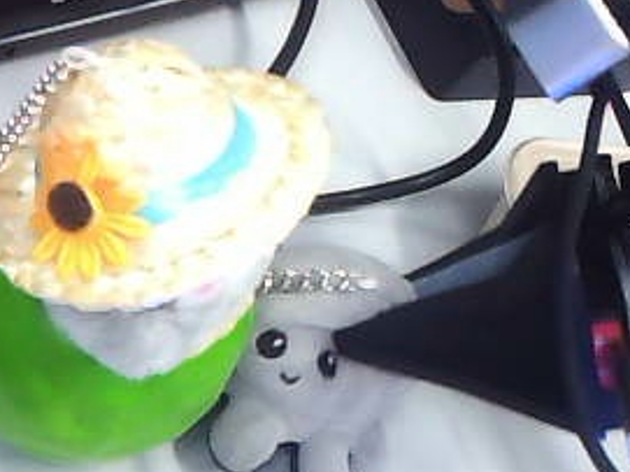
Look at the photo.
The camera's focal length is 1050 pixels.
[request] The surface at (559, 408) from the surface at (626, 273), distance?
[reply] ~42mm
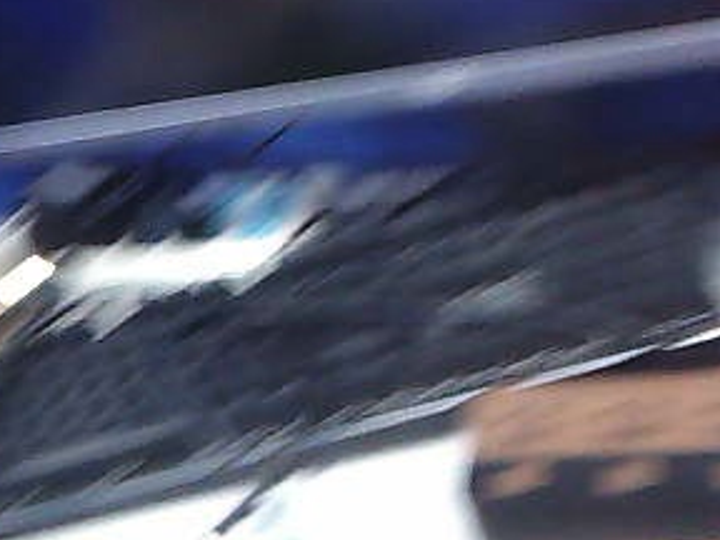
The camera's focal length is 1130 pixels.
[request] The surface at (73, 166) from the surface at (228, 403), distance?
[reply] ~247mm
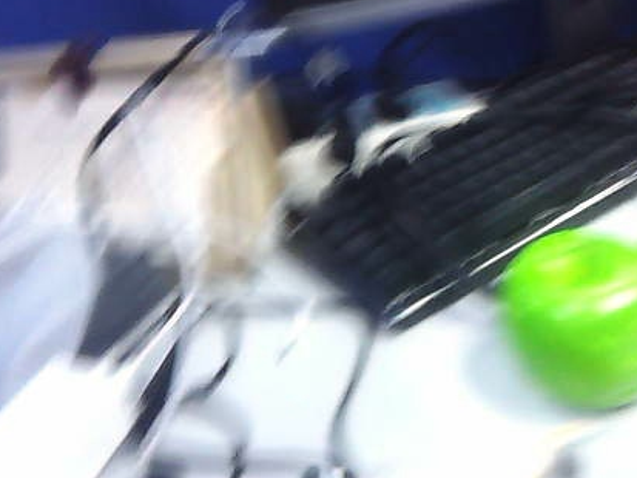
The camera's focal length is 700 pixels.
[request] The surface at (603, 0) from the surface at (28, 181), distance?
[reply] ~503mm
